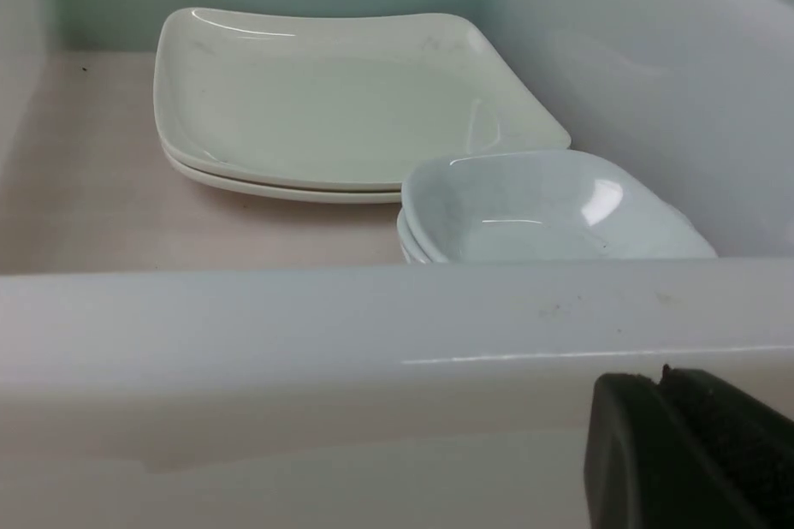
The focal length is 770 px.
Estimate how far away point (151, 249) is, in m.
0.378
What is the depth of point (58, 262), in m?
0.363
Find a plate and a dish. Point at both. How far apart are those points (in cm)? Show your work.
Plate: at (308, 102), depth: about 50.4 cm
Dish: at (543, 205), depth: about 38.7 cm
Offset in the image plane: about 14.5 cm
Depth offset = 50.4 - 38.7 = 11.7 cm
Straight-line distance = sqrt(offset in the image plane^2 + depth offset^2) = sqrt(14.5^2 + 11.7^2) = 18.6 cm
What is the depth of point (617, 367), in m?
0.139
